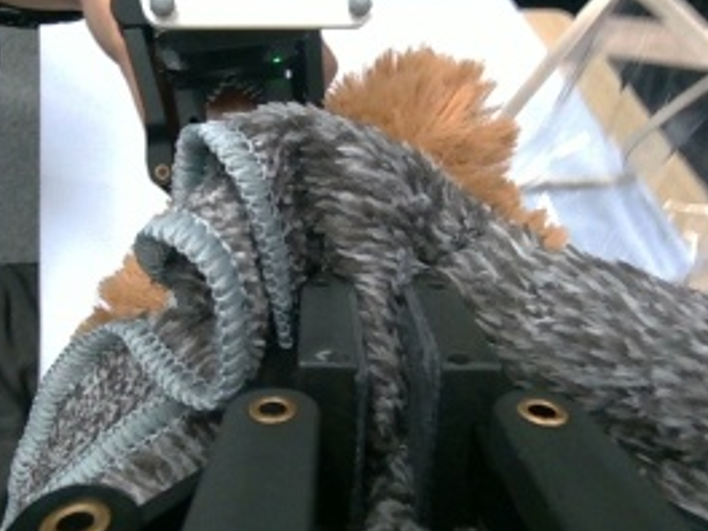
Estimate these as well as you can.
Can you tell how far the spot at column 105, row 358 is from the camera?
That's 0.109 metres.
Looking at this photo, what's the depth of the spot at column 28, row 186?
Close to 1.211 metres.
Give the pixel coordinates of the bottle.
I don't see the bottle anywhere in the frame.
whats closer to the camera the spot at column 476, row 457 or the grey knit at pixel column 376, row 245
It's the spot at column 476, row 457.
